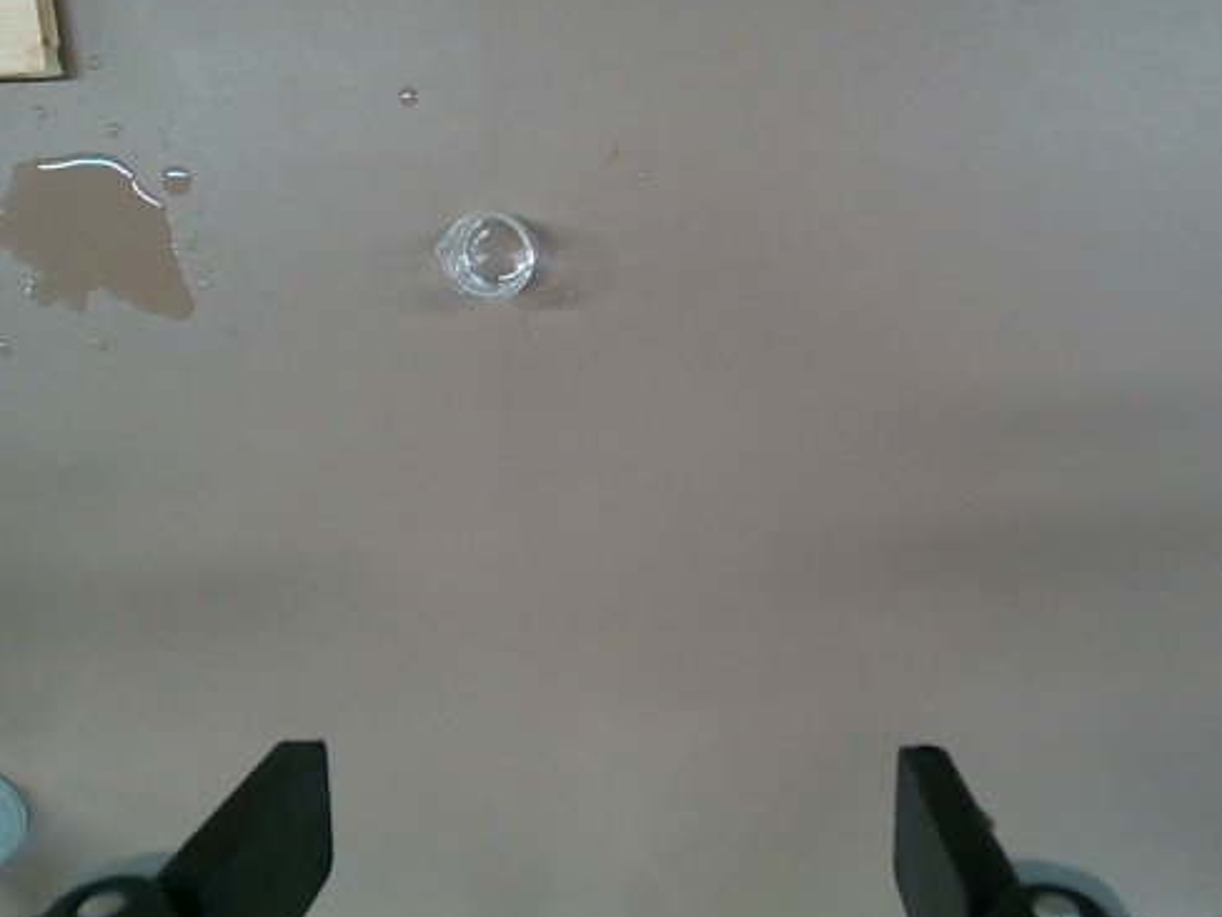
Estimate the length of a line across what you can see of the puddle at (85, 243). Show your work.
Actual span: about 9.2 cm
Edges: (79, 309), (94, 155)
Span in pixels = sqrt((94 - 79)^2 + (309 - 155)^2) = 155 px
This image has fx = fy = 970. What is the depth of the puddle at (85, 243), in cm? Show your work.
Depth = focal length * actual span / span in pixels = 970 * 9.2 / 155 = 57.6 cm
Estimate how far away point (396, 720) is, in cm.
64.7
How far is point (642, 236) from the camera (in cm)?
57.8
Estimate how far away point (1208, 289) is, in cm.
59.2
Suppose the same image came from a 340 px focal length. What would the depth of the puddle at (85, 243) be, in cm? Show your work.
Depth = focal length * actual span / span in pixels = 340 * 9.2 / 155 = 20.2 cm
